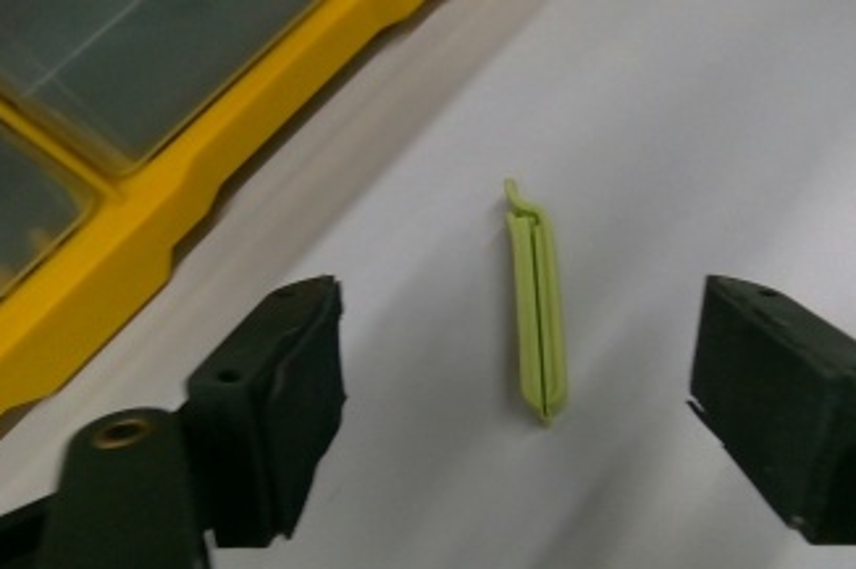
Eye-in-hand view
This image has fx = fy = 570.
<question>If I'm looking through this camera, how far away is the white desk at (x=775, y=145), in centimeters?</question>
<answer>15.9 cm</answer>
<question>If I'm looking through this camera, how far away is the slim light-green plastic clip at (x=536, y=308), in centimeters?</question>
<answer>14.5 cm</answer>
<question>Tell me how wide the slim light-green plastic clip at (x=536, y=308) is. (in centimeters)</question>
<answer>1.2 cm</answer>
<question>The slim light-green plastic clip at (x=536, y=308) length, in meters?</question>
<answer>0.059 m</answer>
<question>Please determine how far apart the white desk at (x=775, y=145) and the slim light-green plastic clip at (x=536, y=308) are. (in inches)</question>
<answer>3.3 in</answer>
